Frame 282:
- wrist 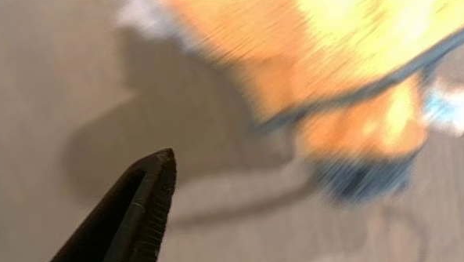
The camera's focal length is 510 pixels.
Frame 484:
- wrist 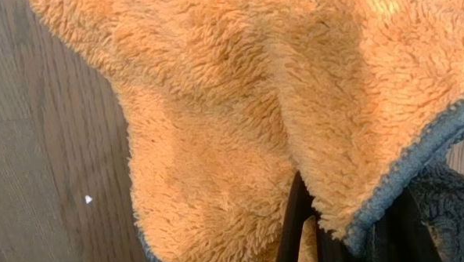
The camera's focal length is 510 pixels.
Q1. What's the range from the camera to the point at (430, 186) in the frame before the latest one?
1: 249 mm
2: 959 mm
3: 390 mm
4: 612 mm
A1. 1: 249 mm

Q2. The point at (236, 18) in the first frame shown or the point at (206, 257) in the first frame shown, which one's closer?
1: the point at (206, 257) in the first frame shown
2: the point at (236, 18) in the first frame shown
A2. 2: the point at (236, 18) in the first frame shown

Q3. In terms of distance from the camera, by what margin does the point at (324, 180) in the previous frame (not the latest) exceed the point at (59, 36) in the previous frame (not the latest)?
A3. 31 mm.

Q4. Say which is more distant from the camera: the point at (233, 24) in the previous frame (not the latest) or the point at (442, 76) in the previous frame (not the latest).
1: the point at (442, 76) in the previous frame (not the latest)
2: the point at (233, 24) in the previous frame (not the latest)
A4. 1: the point at (442, 76) in the previous frame (not the latest)

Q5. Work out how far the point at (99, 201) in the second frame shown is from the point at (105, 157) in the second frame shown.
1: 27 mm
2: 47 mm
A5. 2: 47 mm

